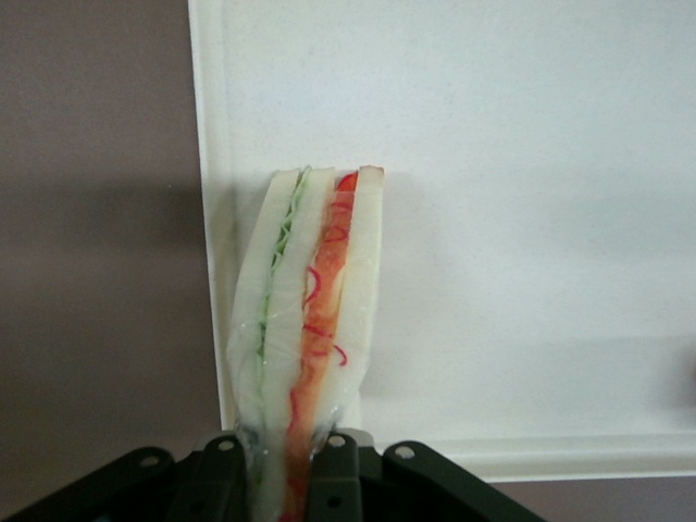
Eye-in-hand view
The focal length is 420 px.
The spot at <566, 151> sits 7.9 inches from the camera.
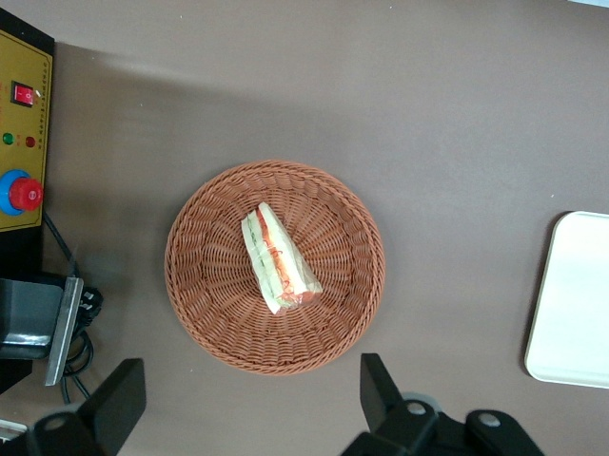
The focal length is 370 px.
The spot at <423, 385> sits 22.6 inches from the camera.
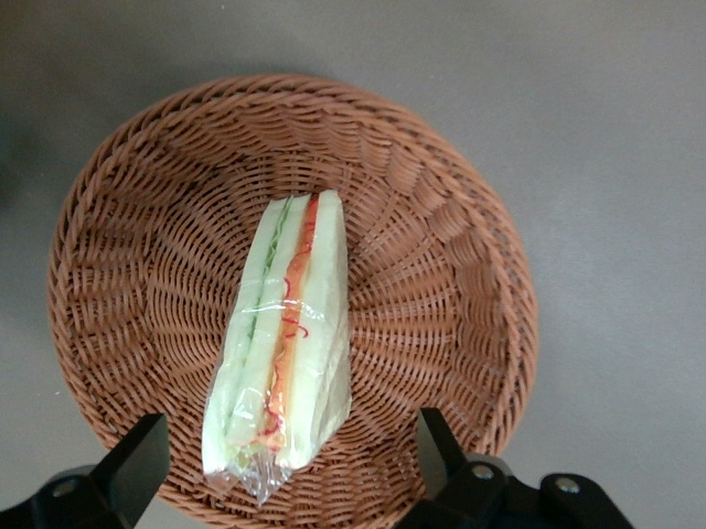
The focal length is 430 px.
The spot at <587, 110> sits 9.9 inches from the camera.
